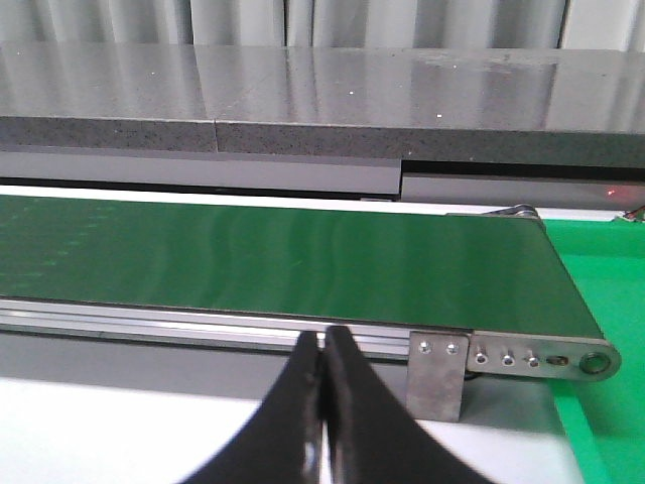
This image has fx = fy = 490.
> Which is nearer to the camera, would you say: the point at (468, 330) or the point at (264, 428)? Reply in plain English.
The point at (264, 428) is the nearer one.
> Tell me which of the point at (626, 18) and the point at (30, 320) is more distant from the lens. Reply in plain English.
The point at (626, 18) is further.
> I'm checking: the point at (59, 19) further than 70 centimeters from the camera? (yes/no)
yes
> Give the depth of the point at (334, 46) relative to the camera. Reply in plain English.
About 117.3 centimeters.
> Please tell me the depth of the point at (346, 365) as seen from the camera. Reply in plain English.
Close to 9.3 centimeters.
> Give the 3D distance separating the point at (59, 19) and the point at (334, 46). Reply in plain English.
Straight line: 67.6 centimeters.
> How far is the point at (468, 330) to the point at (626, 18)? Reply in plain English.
Roughly 103.9 centimeters.
